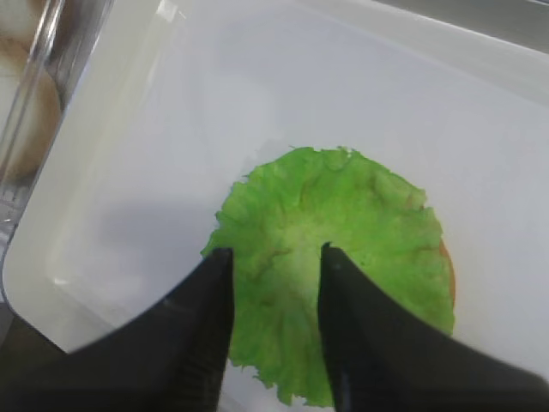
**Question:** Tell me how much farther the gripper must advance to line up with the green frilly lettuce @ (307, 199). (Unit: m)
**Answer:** 0.081 metres

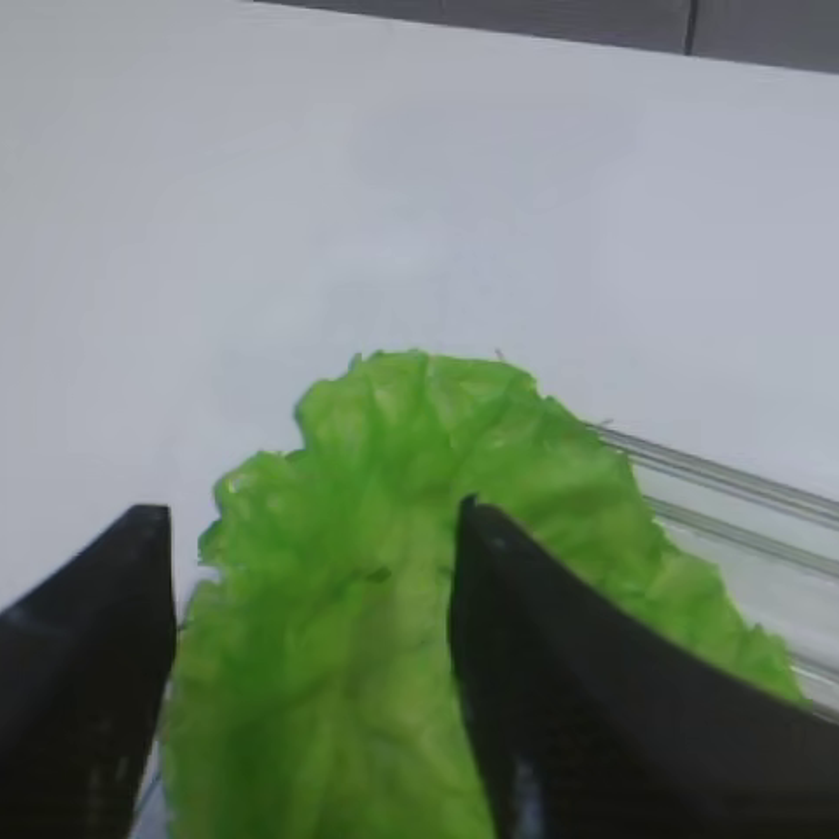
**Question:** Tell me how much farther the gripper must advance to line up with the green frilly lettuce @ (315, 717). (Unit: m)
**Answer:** 0.015 metres

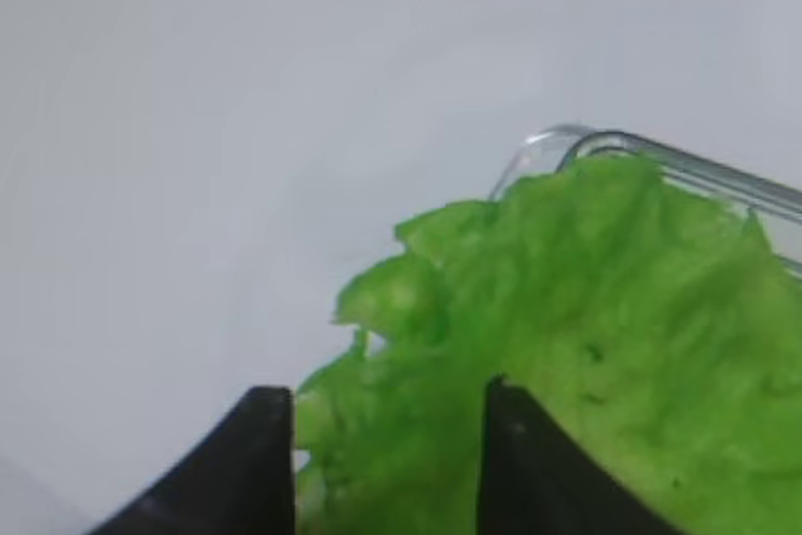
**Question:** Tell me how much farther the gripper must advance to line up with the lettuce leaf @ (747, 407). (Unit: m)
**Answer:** 0.036 metres

